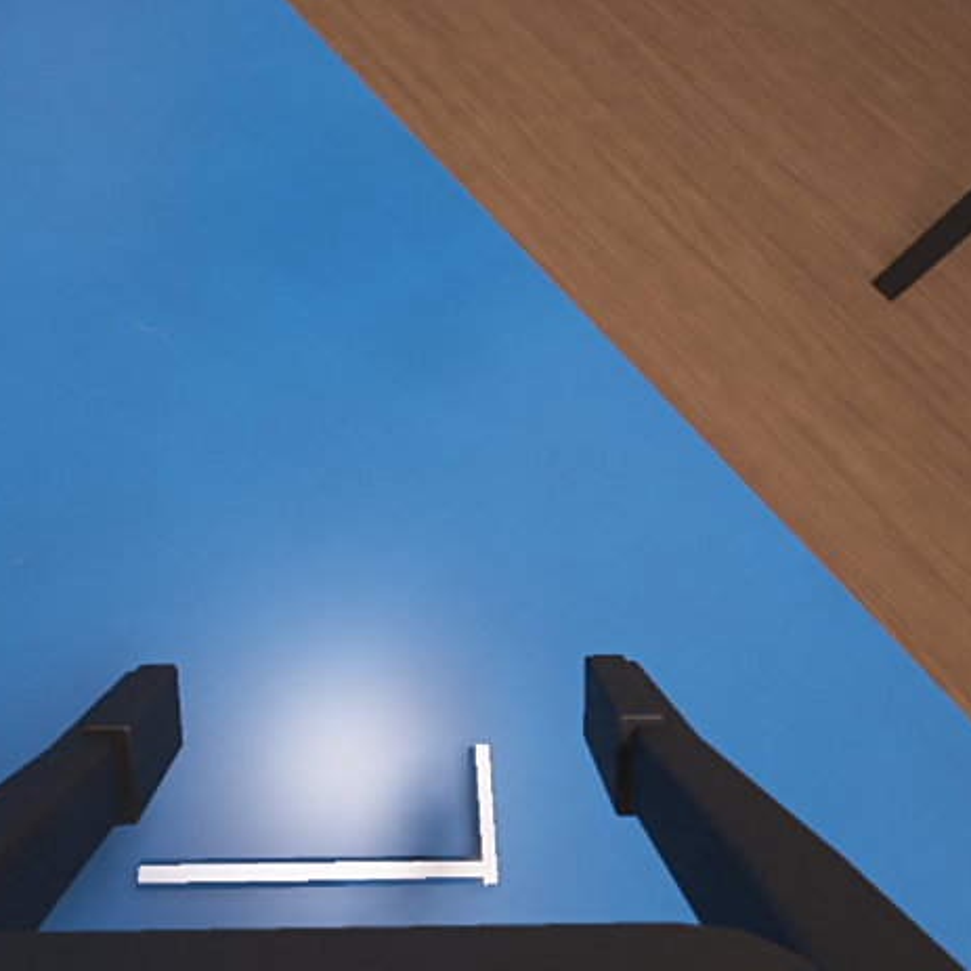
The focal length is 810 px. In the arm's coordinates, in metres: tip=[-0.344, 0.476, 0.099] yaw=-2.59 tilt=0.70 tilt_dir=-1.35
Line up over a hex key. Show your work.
Hex key: at (347, 865)
Spot straight below the gripper: (330, 756)
Gap right in the picture ~ 0.004 m
Gap up in the picture ~ -0.026 m
Picture right, in the arm's axes = (cos(yaw), sin(yaw)) = (cos(-2.59), sin(-2.59)) = (-0.852, -0.524)
Picture up, in the arm's axes = (-sin(yaw), cos(yaw)) = (0.524, -0.852)
Move = gap right * picture right + gap up * picture up = 0.004 * (-0.852, -0.524) + (-0.026) * (0.524, -0.852) = (-0.017, 0.020) m
Goal = tip + move = (-0.344, 0.476) + (-0.017, 0.020) = (-0.361, 0.496) m
Length of the move = sqrt((-0.017)**2 + 0.020**2) = 0.026 m
Lined up before the move (within 0.02 m)? 0.026 >= 0.02, so no
